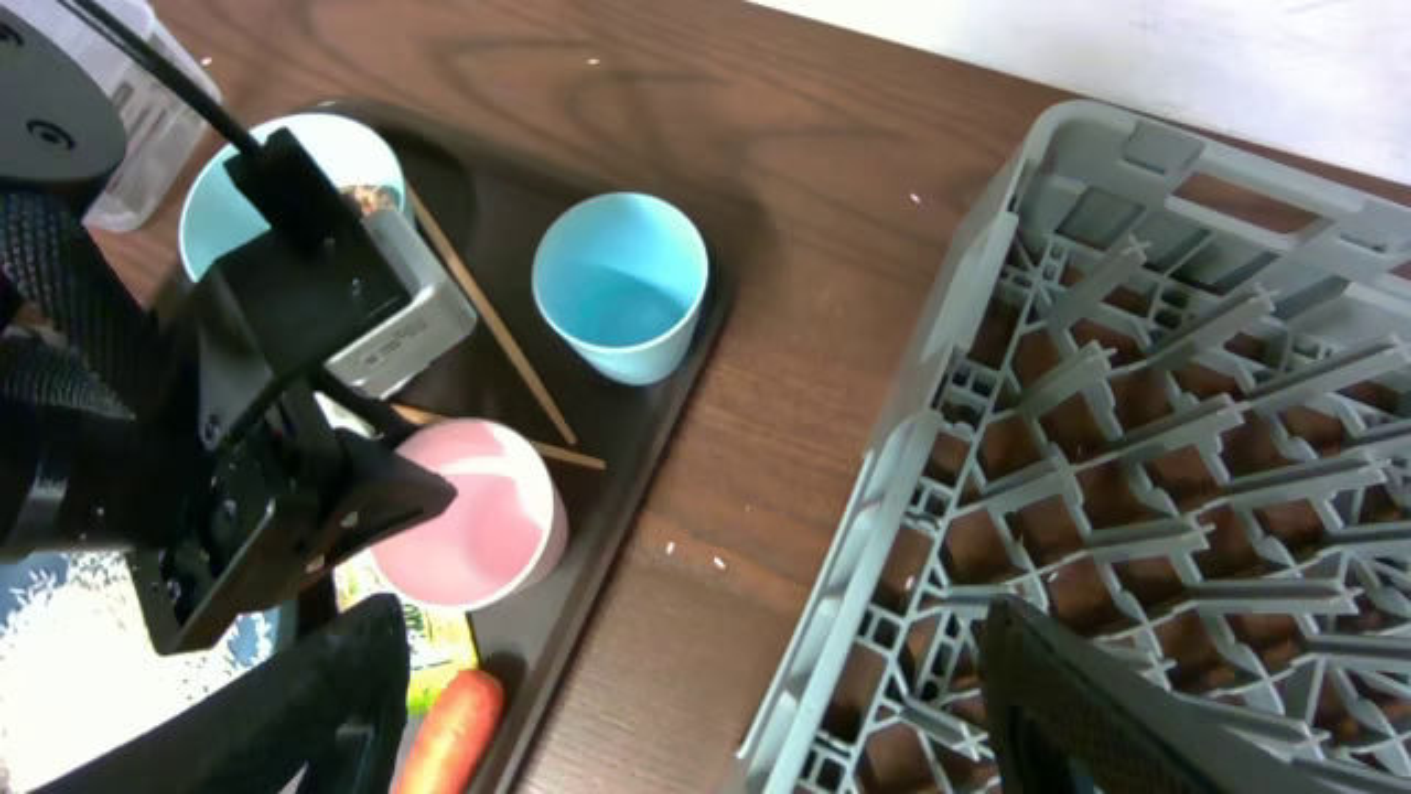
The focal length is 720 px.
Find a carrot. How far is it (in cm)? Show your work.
Pixel: (457, 728)
Opposite edges: (423, 724), (482, 753)
Apparent span = √((482 - 423)² + (753 - 724)²) = 66 px
Actual span ≈ 3.0 cm
Depth = focal length · actual span / apparent span = 720 · 3.0 / 66 = 32.7 cm
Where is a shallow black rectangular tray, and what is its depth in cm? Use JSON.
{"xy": [497, 199], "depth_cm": 42.4}
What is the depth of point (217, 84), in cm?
45.8
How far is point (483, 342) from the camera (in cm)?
39.6
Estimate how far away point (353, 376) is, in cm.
21.0
